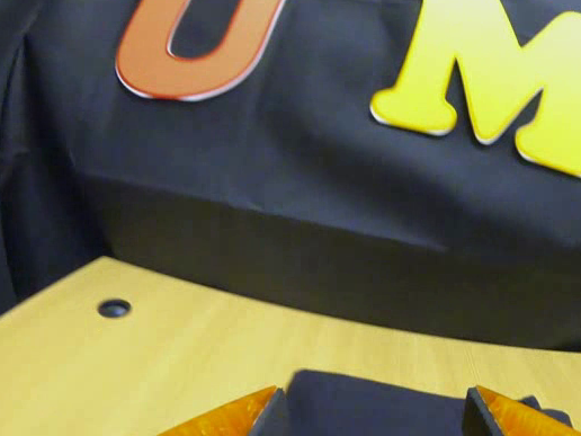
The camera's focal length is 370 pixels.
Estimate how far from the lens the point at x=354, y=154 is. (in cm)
48.5
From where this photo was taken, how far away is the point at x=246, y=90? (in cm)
50.2
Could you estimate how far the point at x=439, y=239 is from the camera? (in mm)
473
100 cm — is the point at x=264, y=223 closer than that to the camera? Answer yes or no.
yes
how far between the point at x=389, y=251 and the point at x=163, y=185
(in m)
0.372
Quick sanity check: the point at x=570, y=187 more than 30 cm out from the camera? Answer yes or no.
yes
